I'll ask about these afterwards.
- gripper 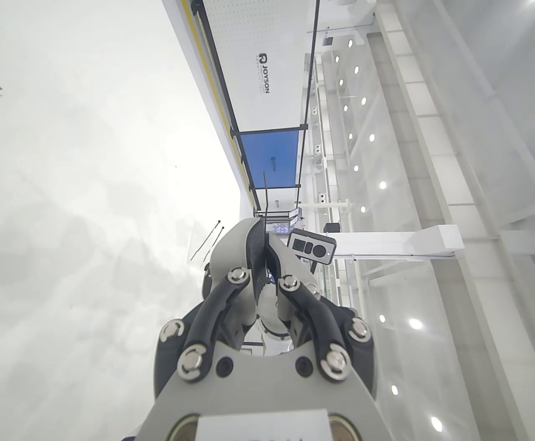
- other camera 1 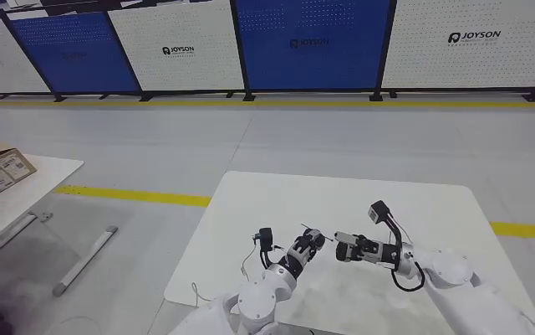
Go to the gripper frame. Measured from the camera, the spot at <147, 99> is 0.8 feet away.
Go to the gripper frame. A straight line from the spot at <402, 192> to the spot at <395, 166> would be 1.7 feet long.
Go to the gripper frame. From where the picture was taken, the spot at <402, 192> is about 10.9 feet away.
